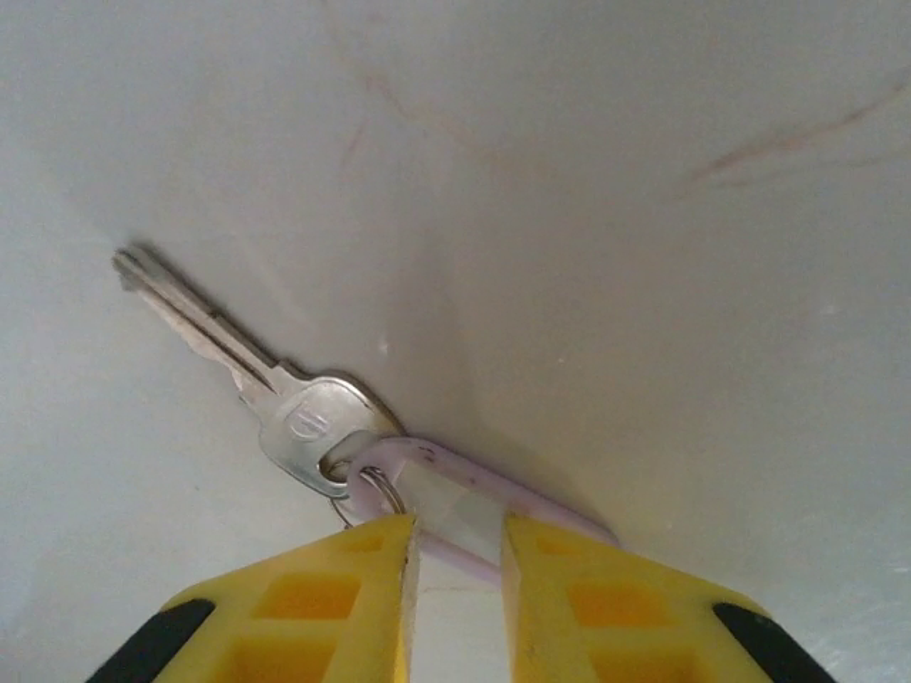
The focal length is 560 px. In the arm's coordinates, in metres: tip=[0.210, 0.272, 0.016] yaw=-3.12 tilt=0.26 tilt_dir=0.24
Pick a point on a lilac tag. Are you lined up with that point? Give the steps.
Lilac tag: at (470, 477)
Where the gripper would land: (462, 536)
Error right in the picture ≈ 0.001 m
Error up in the picture ≈ 0.014 m
Picture right, in the arm's axes = (cos(yaw), sin(yaw)) = (cos(-3.12), sin(-3.12)) = (-1.000, -0.022)
Picture up, in the arm's axes = (-sin(yaw), cos(yaw)) = (0.022, -1.000)
Move = error right × picture right + error up × picture up = 0.001 × (-1.000, -0.022) + 0.014 × (0.022, -1.000) = (-0.001, -0.014) m
New position = tip + move = (0.210, 0.272) + (-0.001, -0.014) = (0.209, 0.258) m
Length of the move = √((-0.001)² + (-0.014)²) = 0.014 m
Lined up (within 0.02 m)? 0.014 < 0.02, so yes
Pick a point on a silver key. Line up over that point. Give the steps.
Silver key: at (316, 427)
Where the gripper would land: (462, 536)
Error right in the picture ≈ -0.025 m
Error up in the picture ≈ 0.019 m
Picture right, in the arm's axes = (cos(yaw), sin(yaw)) = (cos(-3.12), sin(-3.12)) = (-1.000, -0.022)
Picture up, in the arm's axes = (-sin(yaw), cos(yaw)) = (0.022, -1.000)
Move = error right × picture right + error up × picture up = -0.025 × (-1.000, -0.022) + 0.019 × (0.022, -1.000) = (0.025, -0.018) m
New position = tip + move = (0.210, 0.272) + (0.025, -0.018) = (0.235, 0.254) m
Length of the move = √(0.025² + (-0.018)²) = 0.031 m
Lined up already (within 0.02 m)? 0.031 ≥ 0.02, so no
